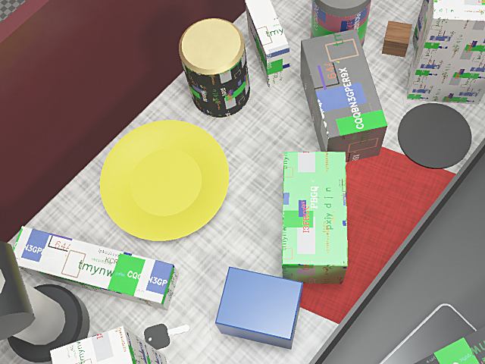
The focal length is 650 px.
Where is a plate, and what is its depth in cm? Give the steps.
Position in the image: (164, 180)
Edges: (106, 209), (223, 151)
Span in pixels = sqrt((223 - 106)^2 + (209 - 151)^2) = 131 px
Real span ≈ 15.3 cm
Depth = focal length * real span / span in pixels = 650 * 15.3 / 131 = 75.9 cm
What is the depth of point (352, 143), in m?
0.73
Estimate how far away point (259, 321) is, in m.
0.65
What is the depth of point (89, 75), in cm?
85.2
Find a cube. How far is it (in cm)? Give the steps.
Position in the image: (396, 39)
Edges: (394, 55), (399, 22)
Span in pixels = sqrt((399 - 394)^2 + (55 - 22)^2) = 33 px
Real span ≈ 4.0 cm
Depth = focal length * real span / span in pixels = 650 * 4.0 / 33 = 78.8 cm
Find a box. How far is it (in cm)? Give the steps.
Position in the image: (342, 95)
Edges: (326, 35), (359, 158)
Span in pixels = sqrt((359 - 326)^2 + (158 - 35)^2) = 127 px
Real span ≈ 14.9 cm
Depth = focal length * real span / span in pixels = 650 * 14.9 / 127 = 76.3 cm
